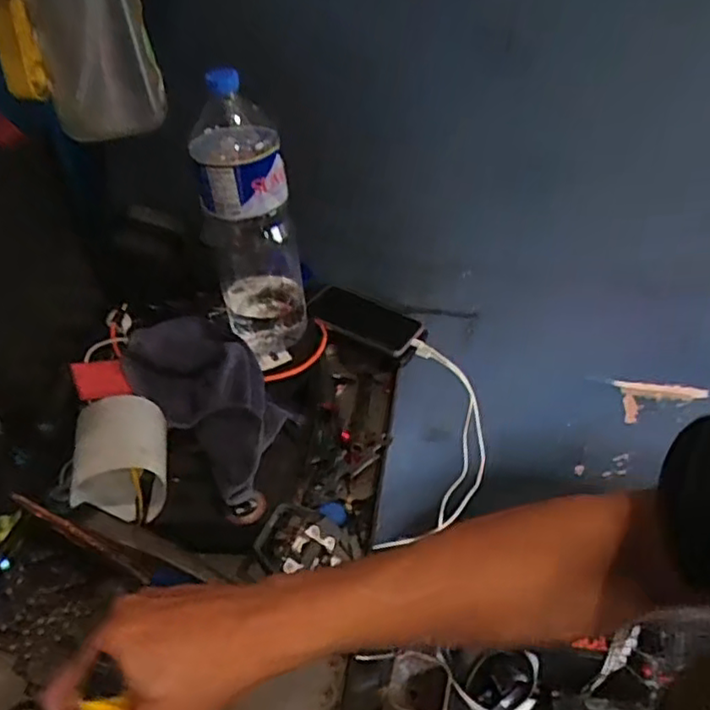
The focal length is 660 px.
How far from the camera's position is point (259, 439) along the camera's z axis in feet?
1.996

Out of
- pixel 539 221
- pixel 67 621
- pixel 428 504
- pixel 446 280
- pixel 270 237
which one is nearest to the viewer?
pixel 67 621

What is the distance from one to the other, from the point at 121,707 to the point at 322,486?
0.374 metres

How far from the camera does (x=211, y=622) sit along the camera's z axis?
1.211ft

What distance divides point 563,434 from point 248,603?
2.554ft

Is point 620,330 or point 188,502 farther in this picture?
point 620,330

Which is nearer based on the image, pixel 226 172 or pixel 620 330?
pixel 226 172

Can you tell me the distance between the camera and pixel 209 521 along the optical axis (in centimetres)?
60.0

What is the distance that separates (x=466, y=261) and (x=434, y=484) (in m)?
0.455

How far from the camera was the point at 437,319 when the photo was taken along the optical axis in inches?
37.54

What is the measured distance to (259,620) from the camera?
373 mm

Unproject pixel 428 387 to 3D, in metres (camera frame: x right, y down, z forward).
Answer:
(0.112, 0.050, 1.009)

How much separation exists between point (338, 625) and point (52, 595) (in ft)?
1.115

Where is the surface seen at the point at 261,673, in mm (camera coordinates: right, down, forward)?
(-52, 176, 364)

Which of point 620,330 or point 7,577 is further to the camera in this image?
point 620,330

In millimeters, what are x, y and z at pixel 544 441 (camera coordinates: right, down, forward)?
(309, 141, 1069)

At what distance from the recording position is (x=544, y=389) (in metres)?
1.009

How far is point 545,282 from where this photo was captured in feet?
2.904

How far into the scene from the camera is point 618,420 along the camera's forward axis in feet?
3.320

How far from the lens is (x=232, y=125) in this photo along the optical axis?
0.650 m

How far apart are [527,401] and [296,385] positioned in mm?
422

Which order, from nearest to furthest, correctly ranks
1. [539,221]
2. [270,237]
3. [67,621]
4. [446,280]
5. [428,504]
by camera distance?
1. [67,621]
2. [270,237]
3. [539,221]
4. [446,280]
5. [428,504]

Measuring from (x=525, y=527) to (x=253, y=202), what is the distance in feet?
1.360
